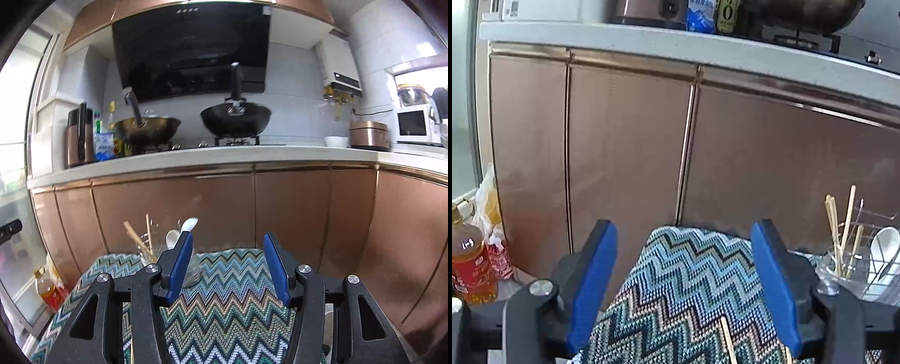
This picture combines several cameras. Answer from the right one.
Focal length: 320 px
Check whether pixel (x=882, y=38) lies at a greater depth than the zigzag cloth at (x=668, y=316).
Yes
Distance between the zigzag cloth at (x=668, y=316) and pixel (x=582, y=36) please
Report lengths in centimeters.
About 48.5 cm, straight-line.
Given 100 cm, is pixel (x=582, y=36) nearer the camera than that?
Yes
